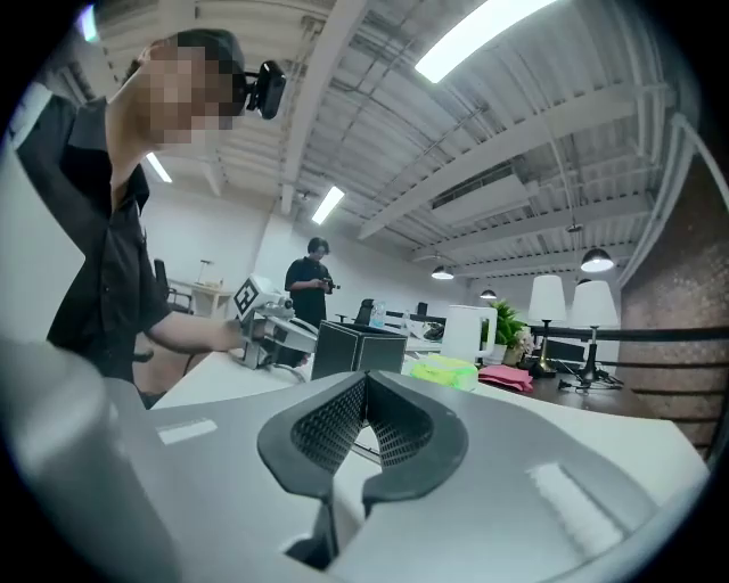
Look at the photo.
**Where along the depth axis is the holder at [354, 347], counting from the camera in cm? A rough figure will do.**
17

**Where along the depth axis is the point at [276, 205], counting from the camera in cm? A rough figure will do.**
343

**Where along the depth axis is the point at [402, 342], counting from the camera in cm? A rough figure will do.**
22

